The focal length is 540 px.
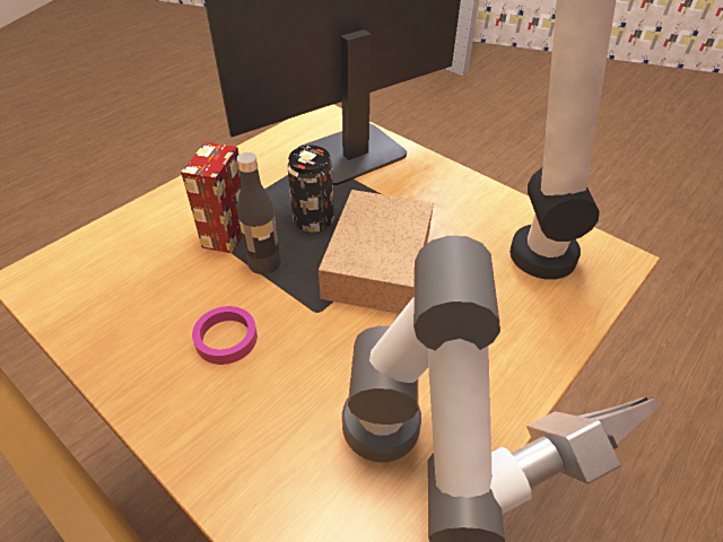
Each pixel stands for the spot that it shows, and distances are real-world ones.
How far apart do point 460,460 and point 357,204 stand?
1.795ft

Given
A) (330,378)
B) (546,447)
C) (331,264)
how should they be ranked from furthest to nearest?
(331,264) > (330,378) > (546,447)

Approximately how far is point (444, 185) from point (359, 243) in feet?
1.088

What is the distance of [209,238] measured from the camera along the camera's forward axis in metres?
1.005

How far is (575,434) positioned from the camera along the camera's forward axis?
60.7 cm

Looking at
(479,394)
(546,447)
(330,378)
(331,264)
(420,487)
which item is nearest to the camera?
(479,394)

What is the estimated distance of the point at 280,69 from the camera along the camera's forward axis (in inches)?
39.83

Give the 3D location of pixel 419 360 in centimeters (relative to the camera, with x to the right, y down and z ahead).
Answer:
(6.4, 10.0, 60.0)

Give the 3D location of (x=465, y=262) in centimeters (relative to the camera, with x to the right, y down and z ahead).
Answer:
(10.4, -0.8, 53.9)

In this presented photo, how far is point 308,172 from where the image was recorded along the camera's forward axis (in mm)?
959

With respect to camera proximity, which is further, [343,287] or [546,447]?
[343,287]

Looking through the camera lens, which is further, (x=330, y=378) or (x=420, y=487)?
(x=330, y=378)

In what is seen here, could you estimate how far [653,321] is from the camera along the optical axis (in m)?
2.053

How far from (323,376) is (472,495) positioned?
0.311 metres

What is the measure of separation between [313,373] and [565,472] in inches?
14.98

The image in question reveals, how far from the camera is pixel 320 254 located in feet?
3.349

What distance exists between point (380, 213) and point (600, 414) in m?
0.499

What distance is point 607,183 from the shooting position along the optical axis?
8.709ft

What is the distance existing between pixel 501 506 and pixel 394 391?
175 mm

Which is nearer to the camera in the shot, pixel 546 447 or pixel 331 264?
pixel 546 447

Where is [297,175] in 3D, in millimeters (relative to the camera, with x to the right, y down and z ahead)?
(-114, -171, 968)

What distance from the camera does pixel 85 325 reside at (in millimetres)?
899

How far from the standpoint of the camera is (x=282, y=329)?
2.945ft
